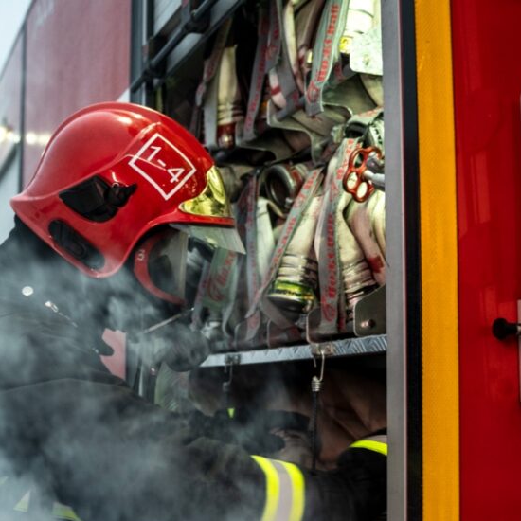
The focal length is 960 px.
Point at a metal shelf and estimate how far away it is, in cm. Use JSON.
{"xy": [301, 352], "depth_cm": 165.9}
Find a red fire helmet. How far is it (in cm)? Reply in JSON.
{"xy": [121, 188], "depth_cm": 155.7}
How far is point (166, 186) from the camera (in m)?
1.576
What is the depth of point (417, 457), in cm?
110.9
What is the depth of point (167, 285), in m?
1.633
